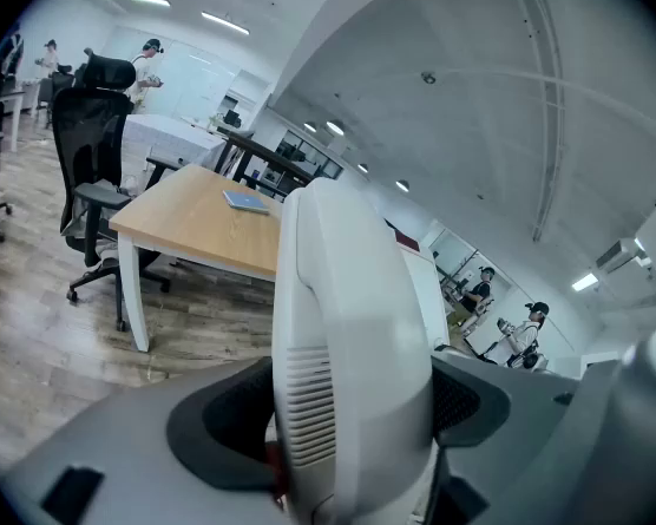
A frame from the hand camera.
- the surface at (x=203, y=165) distance from viewpoint (centimetres): 133.9
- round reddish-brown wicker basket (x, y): Not in the image
- range to the handset at (x=351, y=350) (centimetres): 5.5
- the surface at (x=289, y=258)–the surface at (x=392, y=116) distance (centimetres): 504.3
